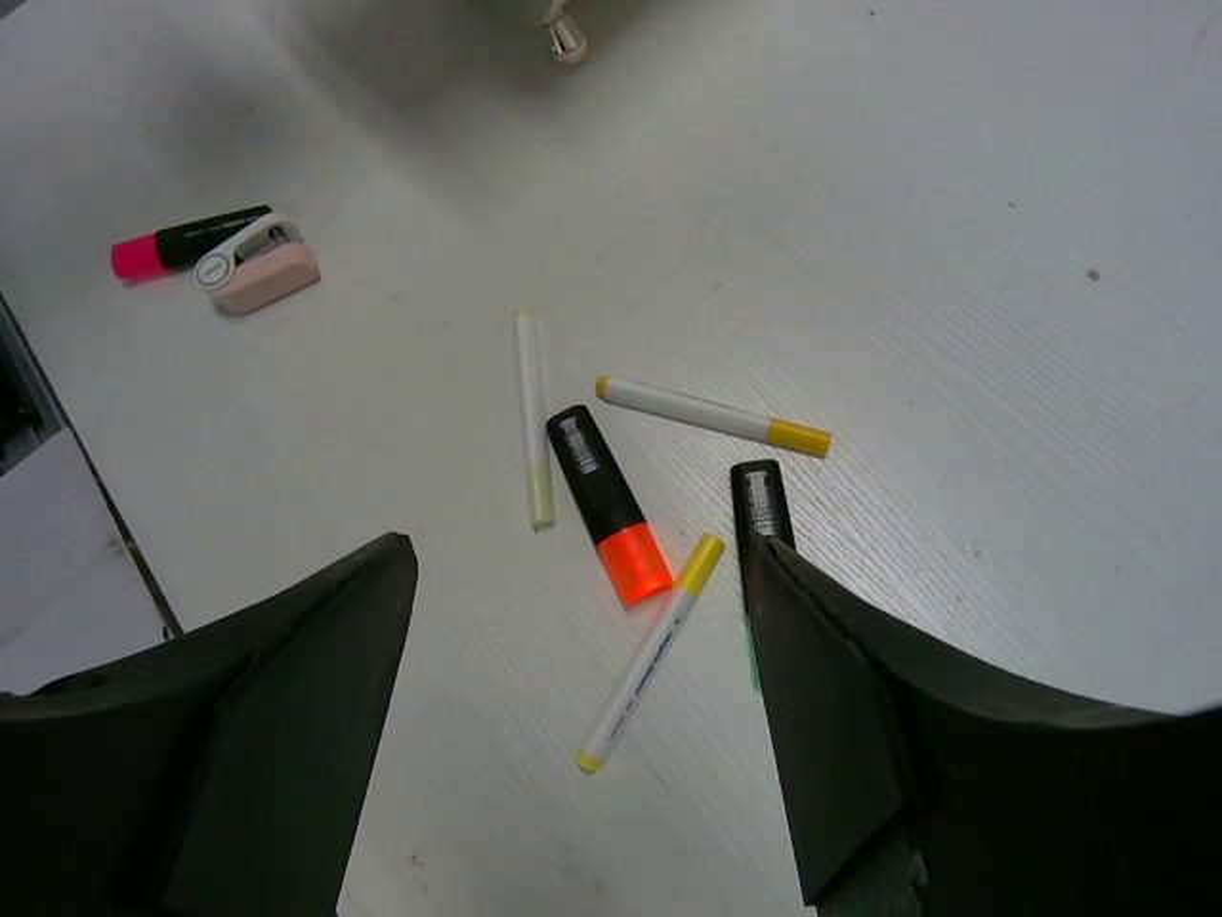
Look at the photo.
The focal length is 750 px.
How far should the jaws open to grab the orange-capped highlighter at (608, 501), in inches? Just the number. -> 1.1
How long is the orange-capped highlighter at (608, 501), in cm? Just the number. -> 10.7
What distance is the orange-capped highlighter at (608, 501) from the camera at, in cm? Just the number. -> 36.6
